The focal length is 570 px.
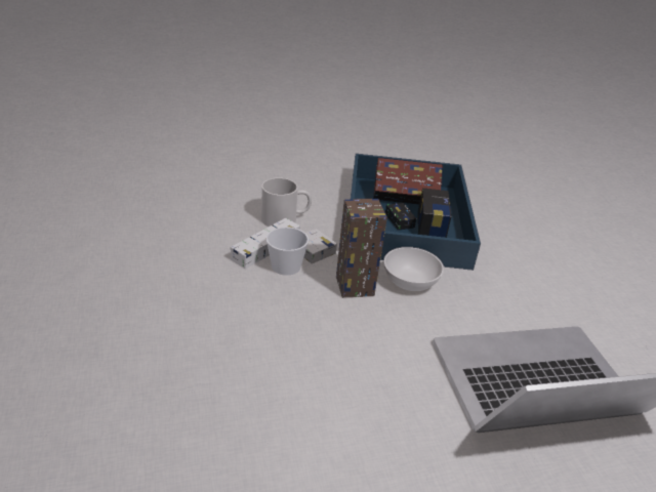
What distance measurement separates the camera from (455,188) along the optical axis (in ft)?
5.292

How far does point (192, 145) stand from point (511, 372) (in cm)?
116.2

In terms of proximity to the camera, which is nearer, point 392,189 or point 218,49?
point 392,189

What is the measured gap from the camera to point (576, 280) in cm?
132.5

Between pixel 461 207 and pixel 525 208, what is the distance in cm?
21.6

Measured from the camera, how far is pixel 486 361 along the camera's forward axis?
1.069 m

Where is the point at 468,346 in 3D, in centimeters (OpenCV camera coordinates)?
(26.9, 19.3, 109.7)

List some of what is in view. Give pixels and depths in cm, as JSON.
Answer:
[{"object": "box", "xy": [405, 179], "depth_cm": 150.4}, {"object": "bowl", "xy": [413, 269], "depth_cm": 129.7}]

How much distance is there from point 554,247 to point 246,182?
2.697 ft

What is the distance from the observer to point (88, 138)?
5.690ft

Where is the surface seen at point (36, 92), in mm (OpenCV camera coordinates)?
(-1015, -533, 2000)

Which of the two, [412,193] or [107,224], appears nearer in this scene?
[107,224]

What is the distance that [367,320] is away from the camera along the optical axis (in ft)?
3.792

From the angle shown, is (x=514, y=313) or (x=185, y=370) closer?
(x=185, y=370)

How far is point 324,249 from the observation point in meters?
1.301

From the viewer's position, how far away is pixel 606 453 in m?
0.933

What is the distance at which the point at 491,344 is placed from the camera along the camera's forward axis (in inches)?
43.57

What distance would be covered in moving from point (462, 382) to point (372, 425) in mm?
191
